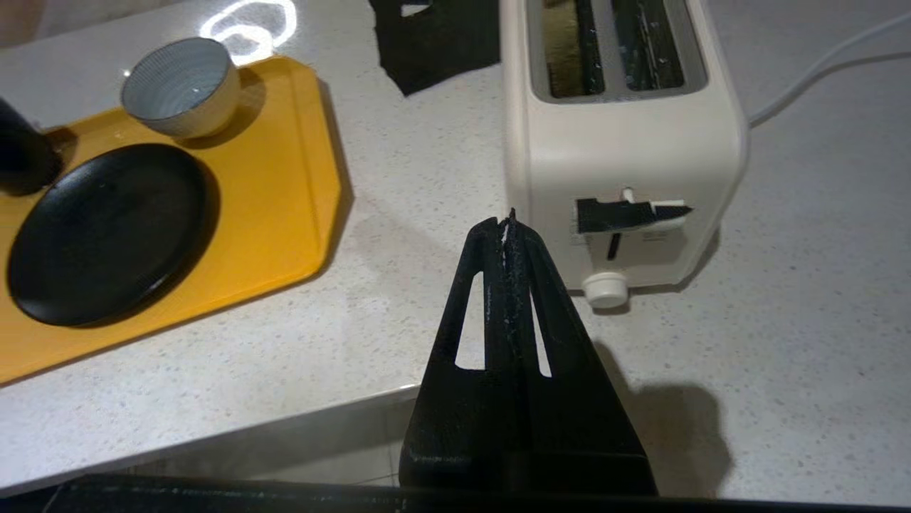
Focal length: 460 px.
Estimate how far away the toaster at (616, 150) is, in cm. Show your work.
Real size: about 12.3 cm
Opposite edges: (505, 155), (746, 146)
Size in pixels = sqrt((746 - 505)^2 + (155 - 146)^2) = 241 px
Distance = focal length * real size / size in pixels = 460 * 12.3 / 241 = 23.5 cm
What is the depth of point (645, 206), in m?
0.236
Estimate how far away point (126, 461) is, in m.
0.367
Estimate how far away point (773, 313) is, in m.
0.347
